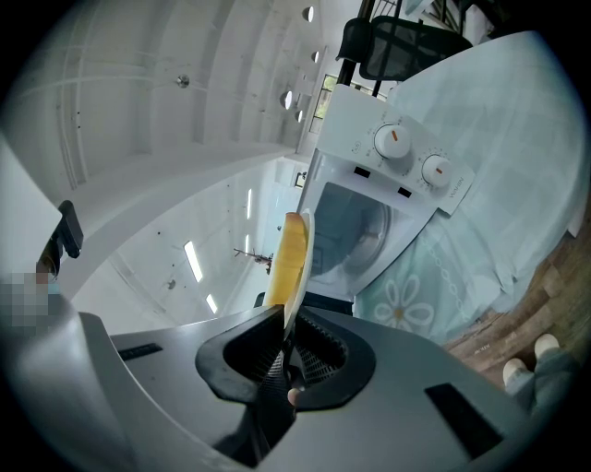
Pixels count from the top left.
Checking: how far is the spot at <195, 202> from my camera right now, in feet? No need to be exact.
9 ft
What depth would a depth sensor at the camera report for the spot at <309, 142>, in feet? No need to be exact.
16 ft
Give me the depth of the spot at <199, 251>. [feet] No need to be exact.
11 ft
